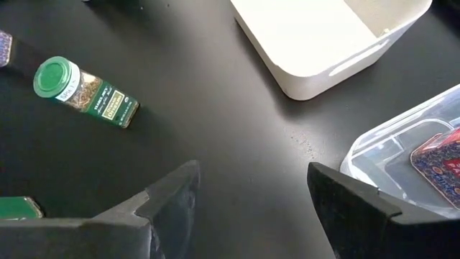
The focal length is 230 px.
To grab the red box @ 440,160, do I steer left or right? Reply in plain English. The red box @ 440,160 is positioned to the gripper's right.
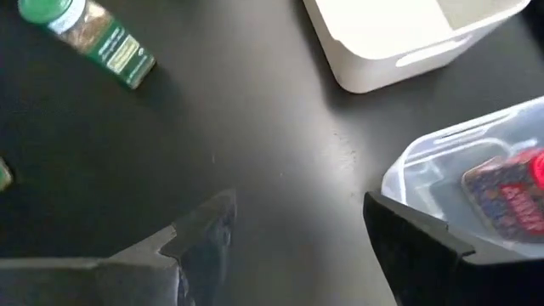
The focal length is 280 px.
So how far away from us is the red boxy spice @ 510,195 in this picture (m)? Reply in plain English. Looking through the camera, the red boxy spice @ 510,195 is about 0.197 metres away.
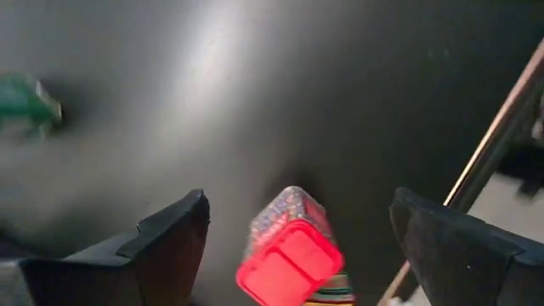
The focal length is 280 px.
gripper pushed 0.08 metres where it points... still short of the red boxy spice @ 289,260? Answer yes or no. No
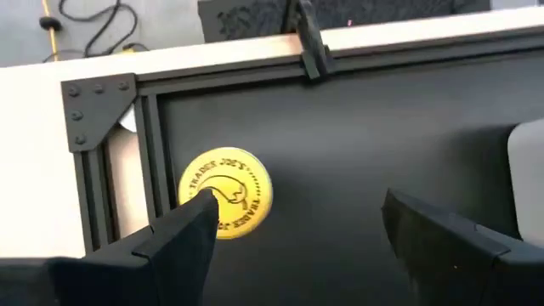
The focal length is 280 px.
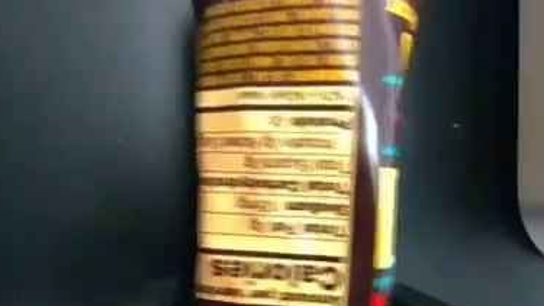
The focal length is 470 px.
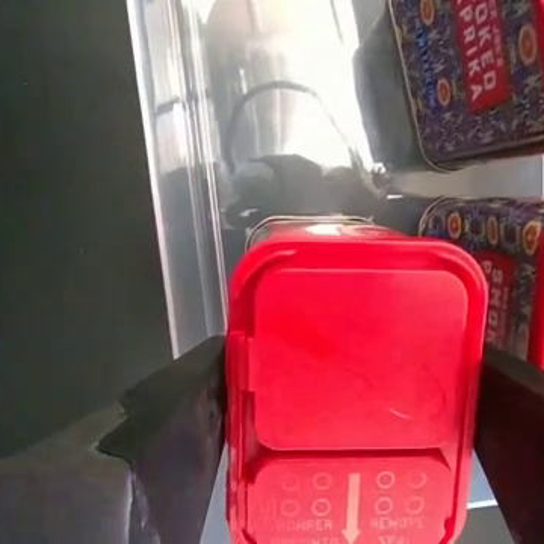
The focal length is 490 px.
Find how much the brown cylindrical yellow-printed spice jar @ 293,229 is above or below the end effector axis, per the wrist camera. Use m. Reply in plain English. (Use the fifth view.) From the hand camera's perspective, the brown cylindrical yellow-printed spice jar @ 293,229 is offset from the gripper centerline by 0.024 metres up.
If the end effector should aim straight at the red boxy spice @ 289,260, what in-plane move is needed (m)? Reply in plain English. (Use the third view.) To face the red boxy spice @ 289,260 head-on, the hand should translate 0.000 metres left and 0.073 metres down.
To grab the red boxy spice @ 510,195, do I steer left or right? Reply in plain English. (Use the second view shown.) With respect to the fingers, the red boxy spice @ 510,195 is located on the right.
